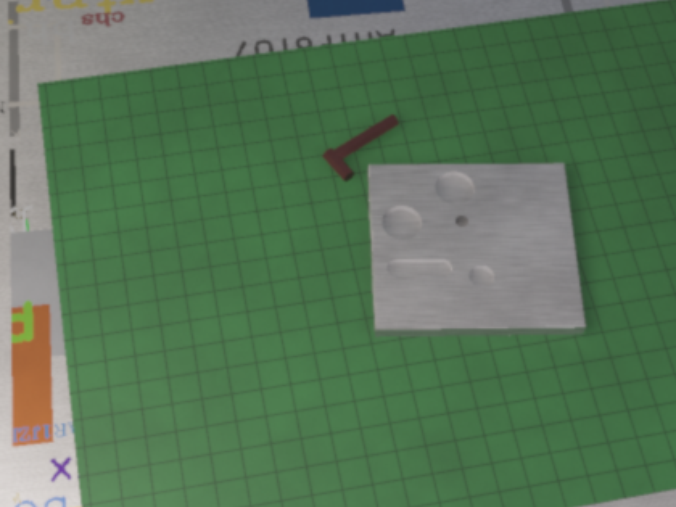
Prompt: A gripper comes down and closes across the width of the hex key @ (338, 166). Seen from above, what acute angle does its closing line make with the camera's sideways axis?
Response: 51 degrees.

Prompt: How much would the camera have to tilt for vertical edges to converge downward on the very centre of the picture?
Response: 31 degrees.

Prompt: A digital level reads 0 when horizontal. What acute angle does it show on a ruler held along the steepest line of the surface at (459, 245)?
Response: 0 degrees.

